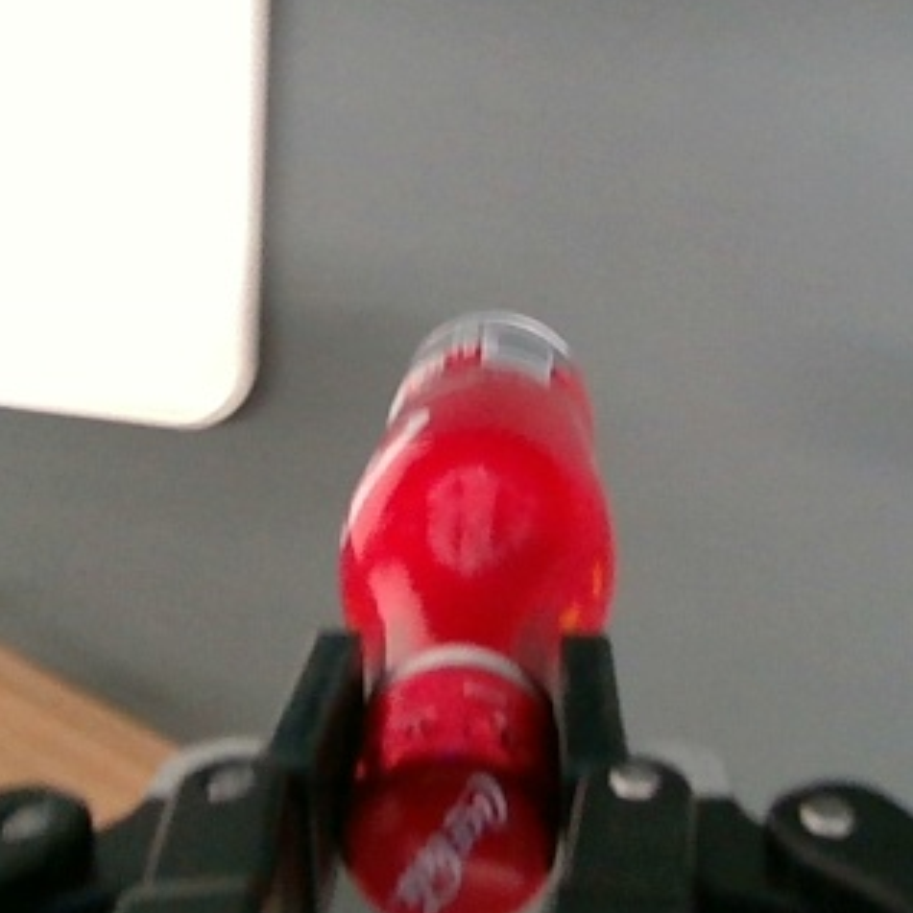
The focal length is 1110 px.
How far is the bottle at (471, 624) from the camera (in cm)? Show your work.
Physical size: about 4.1 cm
Endpoints: (347, 624), (603, 624)
Size in pixels = 603 - 347 = 256 px
Depth = focal length * physical size / size in pixels = 1110 * 4.1 / 256 = 17.8 cm
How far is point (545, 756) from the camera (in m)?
0.13
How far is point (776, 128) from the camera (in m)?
0.49
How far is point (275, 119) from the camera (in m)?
0.51
